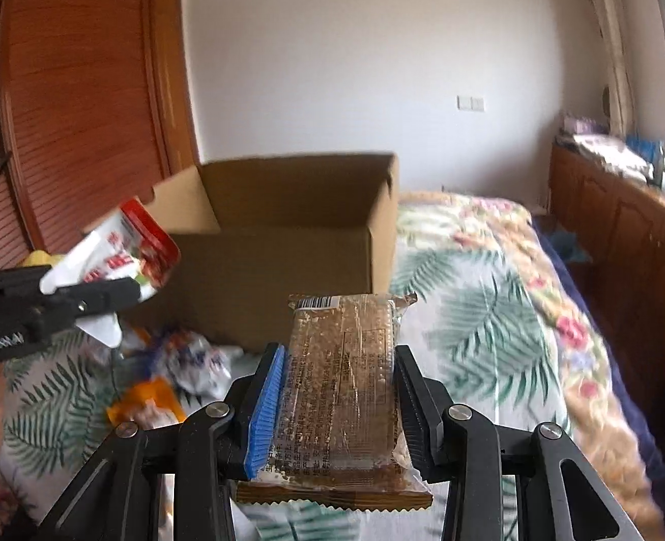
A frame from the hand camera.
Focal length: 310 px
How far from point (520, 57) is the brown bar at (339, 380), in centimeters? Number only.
219.2

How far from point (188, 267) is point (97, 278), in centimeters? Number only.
8.5

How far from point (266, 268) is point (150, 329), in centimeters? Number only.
19.7

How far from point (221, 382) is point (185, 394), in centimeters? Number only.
3.5

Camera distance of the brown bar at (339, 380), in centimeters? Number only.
10.2

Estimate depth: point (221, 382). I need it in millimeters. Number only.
239

